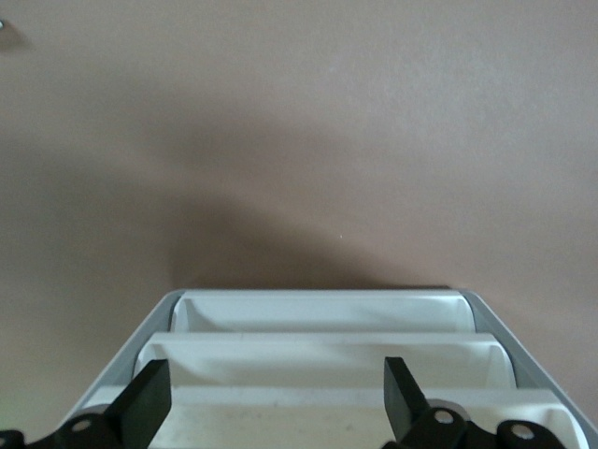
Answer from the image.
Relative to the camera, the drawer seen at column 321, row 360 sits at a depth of 9.9in.
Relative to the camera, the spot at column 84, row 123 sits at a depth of 11.4in.
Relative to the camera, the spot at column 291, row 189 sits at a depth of 12.0in.
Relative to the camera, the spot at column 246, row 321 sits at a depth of 12.7in.
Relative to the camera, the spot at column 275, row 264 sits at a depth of 12.9in.
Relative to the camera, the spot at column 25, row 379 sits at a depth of 15.0in.
